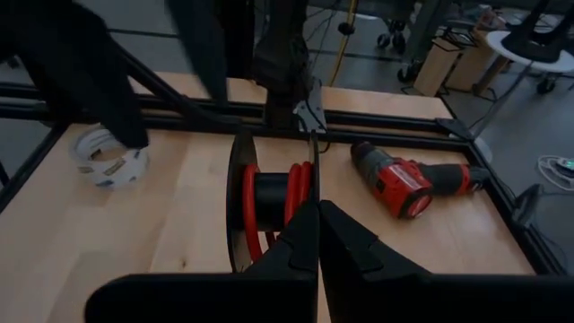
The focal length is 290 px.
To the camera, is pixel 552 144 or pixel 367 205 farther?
pixel 552 144

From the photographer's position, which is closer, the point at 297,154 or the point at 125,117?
the point at 125,117

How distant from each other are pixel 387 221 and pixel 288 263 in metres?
0.405

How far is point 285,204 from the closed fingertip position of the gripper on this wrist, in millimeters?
13

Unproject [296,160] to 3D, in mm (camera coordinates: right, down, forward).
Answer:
(11, -5, 496)

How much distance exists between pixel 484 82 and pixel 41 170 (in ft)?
8.680

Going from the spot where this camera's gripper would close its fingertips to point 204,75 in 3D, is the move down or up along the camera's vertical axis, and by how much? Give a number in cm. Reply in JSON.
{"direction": "up", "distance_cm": 4.8}

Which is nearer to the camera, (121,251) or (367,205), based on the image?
(121,251)

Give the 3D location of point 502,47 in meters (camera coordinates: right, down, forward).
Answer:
(0.983, -0.534, 1.334)

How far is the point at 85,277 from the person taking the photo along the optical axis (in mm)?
330

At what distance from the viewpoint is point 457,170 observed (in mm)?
456

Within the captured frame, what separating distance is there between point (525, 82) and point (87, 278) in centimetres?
335.9

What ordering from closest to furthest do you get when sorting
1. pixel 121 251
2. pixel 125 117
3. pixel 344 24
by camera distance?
1. pixel 125 117
2. pixel 121 251
3. pixel 344 24

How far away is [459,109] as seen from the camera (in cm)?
210.9

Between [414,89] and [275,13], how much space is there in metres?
2.091

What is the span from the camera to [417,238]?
1.376 ft

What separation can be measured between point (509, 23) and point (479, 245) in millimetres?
2353

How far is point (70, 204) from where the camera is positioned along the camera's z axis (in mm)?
390

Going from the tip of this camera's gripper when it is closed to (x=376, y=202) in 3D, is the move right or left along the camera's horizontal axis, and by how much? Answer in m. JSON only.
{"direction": "right", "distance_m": 0.124}

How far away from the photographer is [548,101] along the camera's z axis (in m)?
2.381

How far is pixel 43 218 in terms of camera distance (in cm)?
37.2

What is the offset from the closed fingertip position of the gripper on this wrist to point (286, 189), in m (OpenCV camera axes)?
(-0.012, -0.007, 0.011)

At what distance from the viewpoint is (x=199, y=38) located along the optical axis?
97 millimetres

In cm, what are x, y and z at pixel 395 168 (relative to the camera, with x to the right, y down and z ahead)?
(15.4, 0.8, 42.8)

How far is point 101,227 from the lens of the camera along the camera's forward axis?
0.374 meters

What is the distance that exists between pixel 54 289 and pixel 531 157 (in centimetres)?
237.5

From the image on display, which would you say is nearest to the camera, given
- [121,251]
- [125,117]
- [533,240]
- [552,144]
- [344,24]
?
[125,117]
